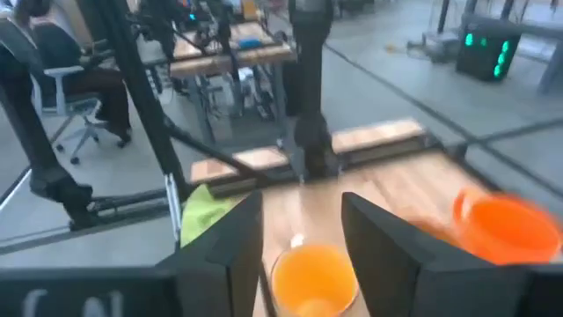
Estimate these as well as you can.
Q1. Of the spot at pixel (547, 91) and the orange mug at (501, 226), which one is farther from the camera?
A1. The spot at pixel (547, 91)

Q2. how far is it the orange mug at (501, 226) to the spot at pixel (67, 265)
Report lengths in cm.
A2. 209.8 cm

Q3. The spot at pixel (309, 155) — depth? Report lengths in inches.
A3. 29.7 in

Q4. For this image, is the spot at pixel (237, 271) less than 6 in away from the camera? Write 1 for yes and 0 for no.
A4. 1

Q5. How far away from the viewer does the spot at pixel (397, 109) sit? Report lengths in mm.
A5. 2939 mm

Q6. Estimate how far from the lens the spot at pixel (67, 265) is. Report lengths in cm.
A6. 167.1 cm

